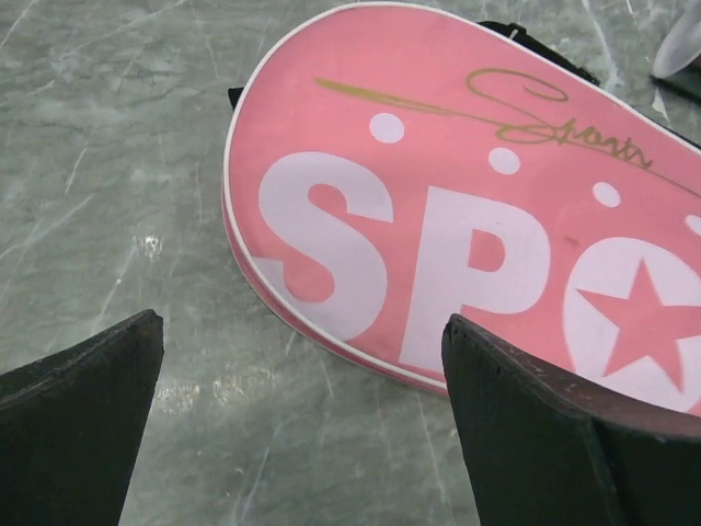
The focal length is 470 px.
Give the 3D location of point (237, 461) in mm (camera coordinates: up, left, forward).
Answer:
(-100, 57, 233)

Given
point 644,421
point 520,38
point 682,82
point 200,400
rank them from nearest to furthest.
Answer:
point 644,421, point 200,400, point 520,38, point 682,82

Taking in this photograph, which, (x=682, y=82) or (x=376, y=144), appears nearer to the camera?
(x=376, y=144)

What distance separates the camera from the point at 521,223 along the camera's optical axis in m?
0.271

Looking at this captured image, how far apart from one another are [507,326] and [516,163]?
9.8 cm

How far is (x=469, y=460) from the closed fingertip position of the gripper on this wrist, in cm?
6.2

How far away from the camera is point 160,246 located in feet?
0.846

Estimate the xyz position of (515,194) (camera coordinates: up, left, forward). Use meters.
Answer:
(0.039, -0.094, 0.277)

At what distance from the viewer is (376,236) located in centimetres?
25.2

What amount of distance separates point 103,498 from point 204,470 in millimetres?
134

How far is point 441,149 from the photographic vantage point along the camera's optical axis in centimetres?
27.8

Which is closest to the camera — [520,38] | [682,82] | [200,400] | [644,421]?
[644,421]

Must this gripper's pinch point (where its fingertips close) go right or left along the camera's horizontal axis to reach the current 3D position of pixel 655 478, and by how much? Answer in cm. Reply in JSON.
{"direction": "right", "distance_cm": 5.1}

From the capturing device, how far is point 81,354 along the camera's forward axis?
100 millimetres

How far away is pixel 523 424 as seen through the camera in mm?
91

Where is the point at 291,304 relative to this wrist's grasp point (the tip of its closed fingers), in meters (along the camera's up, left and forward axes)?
(-0.002, 0.014, 0.086)

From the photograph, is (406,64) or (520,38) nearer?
(406,64)

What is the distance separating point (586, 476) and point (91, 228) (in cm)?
26.0

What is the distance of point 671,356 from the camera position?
0.858 ft

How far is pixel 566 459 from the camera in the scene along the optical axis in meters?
0.075

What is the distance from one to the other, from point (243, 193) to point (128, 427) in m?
0.149

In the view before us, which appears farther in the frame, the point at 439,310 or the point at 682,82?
the point at 682,82

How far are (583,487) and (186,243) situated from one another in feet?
0.765

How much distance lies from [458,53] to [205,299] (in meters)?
0.218

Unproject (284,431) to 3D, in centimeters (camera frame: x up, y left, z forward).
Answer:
(-8.7, 3.5, 24.2)

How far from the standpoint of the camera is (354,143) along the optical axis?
26.8 centimetres

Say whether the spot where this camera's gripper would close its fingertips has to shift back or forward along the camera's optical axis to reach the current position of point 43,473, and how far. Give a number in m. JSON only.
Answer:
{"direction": "back", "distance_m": 0.067}
